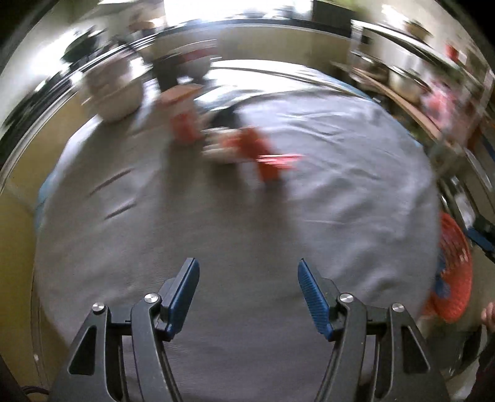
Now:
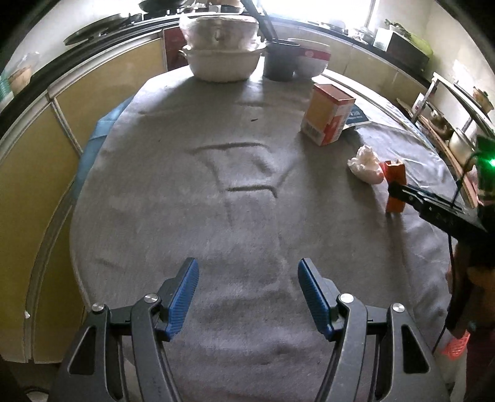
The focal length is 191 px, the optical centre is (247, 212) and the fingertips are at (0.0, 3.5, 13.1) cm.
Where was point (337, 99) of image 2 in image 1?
[170, 99]
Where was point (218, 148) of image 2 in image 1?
[104, 186]
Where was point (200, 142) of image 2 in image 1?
[94, 186]
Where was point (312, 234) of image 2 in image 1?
[163, 236]
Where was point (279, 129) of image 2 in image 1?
[152, 147]
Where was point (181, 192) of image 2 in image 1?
[82, 229]
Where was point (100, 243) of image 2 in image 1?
[49, 280]
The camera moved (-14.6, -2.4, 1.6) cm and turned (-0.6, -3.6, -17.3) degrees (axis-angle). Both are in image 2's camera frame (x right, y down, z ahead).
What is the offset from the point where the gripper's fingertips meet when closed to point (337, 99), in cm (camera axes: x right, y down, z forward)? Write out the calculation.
Same point in image 1: (170, 99)
Lens distortion: too large to triangulate
Depth ≈ 18.0 cm
Right of the camera ≈ 10.8 cm
Down from the camera ≈ -13.6 cm
From the fingertips = (right, down, depth) − fingertips = (10.8, -13.6, 18.0) − (0.0, 3.5, 13.1) = (10.8, -17.1, 4.9) cm
Between the fingers? no
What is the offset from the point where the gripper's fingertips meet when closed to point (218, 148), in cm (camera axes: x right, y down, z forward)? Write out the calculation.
Same point in image 1: (104, 186)
Lens distortion: too large to triangulate
Depth ≈ 22.5 cm
Right of the camera ≈ -3.6 cm
Down from the camera ≈ -7.9 cm
From the fingertips = (right, down, depth) − fingertips = (-3.6, -7.9, 22.5) − (0.0, 3.5, 13.1) = (-3.6, -11.4, 9.4) cm
Between the fingers? no
